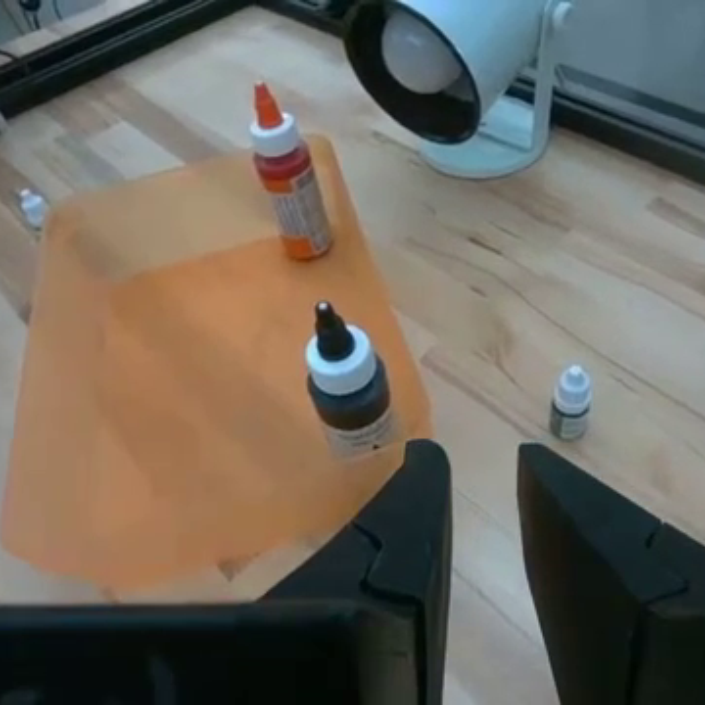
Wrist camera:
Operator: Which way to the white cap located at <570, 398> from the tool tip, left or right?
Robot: Right.
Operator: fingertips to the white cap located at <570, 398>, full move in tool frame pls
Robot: Right 61 millimeters, down 73 millimeters, forward 193 millimeters.
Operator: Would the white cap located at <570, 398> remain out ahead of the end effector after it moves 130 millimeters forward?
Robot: Yes.
